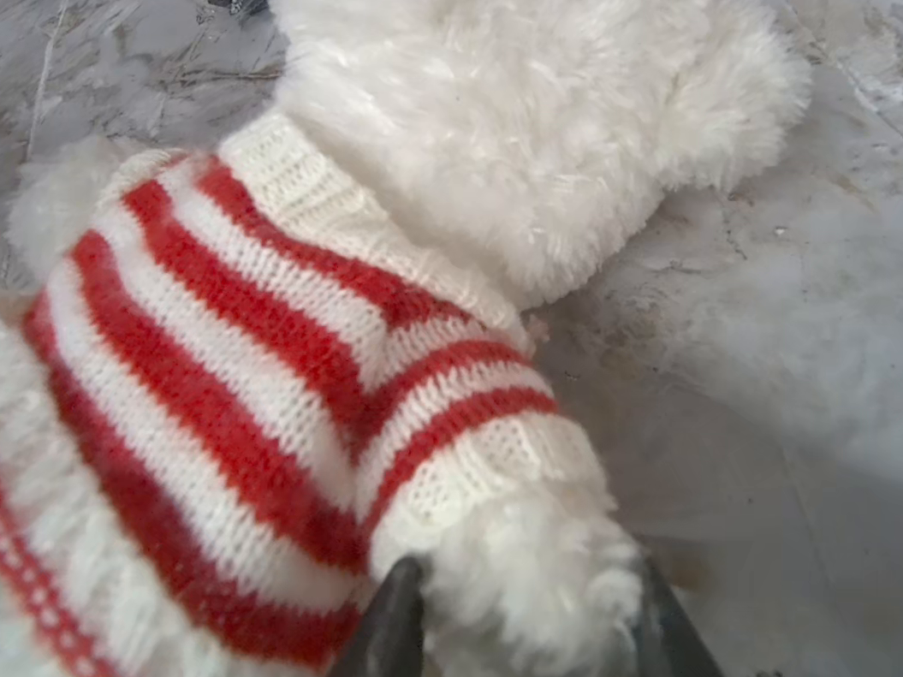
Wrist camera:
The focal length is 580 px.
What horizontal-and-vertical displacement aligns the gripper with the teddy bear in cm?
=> left 4.6 and up 1.8
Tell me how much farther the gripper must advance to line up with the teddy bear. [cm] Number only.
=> 2.0
